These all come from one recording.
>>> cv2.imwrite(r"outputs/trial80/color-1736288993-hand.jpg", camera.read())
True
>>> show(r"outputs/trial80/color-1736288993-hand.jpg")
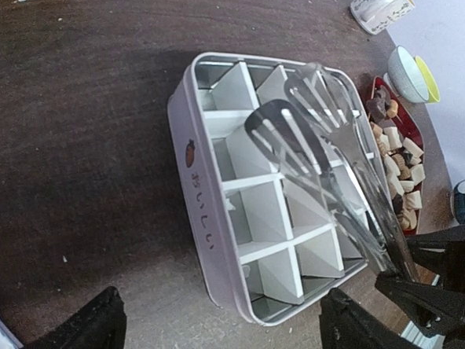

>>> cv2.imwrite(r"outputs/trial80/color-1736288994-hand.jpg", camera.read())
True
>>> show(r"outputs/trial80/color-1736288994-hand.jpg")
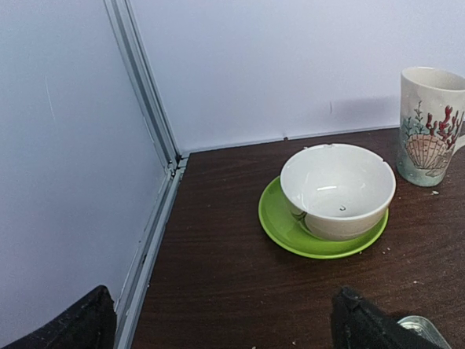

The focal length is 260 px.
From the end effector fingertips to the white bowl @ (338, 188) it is 24.0 centimeters.
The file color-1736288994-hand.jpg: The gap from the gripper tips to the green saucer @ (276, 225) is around 20.1 centimeters.
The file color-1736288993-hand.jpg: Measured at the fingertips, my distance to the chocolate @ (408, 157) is 36.7 centimeters.
